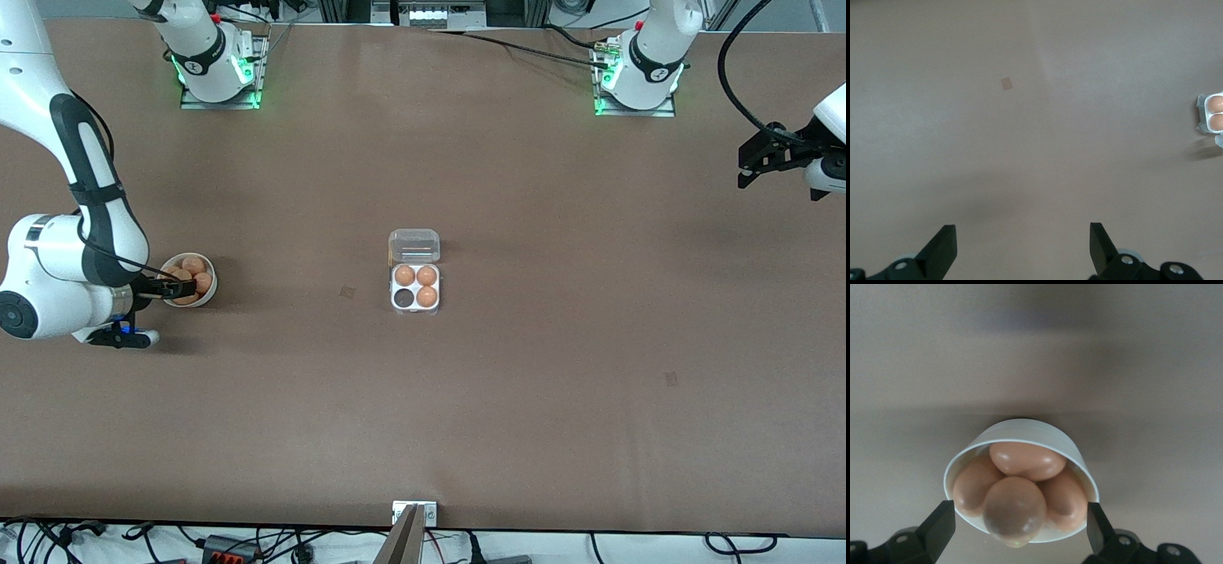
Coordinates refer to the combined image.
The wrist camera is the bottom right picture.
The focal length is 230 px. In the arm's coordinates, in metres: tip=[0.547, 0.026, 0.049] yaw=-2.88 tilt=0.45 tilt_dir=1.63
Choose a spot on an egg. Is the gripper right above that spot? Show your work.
Egg: at (1014, 510)
Where the gripper would land: (1023, 506)
Offset right in the image ≈ -0.003 m
Offset up in the image ≈ 0.017 m
Image right, in the arm's axes = (cos(yaw), sin(yaw)) = (cos(-2.88), sin(-2.88)) = (-0.966, -0.259)
Image up, in the arm's axes = (-sin(yaw), cos(yaw)) = (0.259, -0.966)
Move = offset right · image right + offset up · image up = -0.003 · (-0.966, -0.259) + 0.017 · (0.259, -0.966) = (0.007, -0.016) m
New position = tip + move = (0.547, 0.026) + (0.007, -0.016) = (0.554, 0.010) m
Length of the move = √(0.007² + (-0.016)²) = 0.017 m
Lined up (within 0.02 m)? 0.017 < 0.02, so yes
